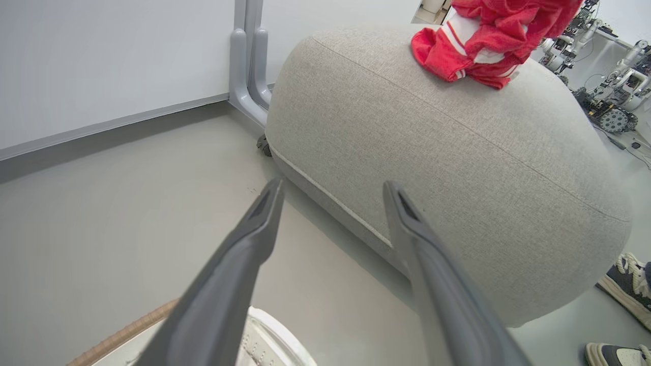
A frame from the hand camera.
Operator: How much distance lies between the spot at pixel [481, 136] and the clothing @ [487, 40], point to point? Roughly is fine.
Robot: About 114 mm, straight-line.
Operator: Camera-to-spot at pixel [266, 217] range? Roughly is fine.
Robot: 87 mm.
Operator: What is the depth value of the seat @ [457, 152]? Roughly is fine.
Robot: I'd estimate 303 mm.
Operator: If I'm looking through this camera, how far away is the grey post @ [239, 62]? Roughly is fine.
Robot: 604 mm.
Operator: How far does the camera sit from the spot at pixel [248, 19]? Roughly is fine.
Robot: The depth is 571 mm.
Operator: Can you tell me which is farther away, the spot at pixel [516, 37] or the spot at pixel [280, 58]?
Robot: It would be the spot at pixel [280, 58].
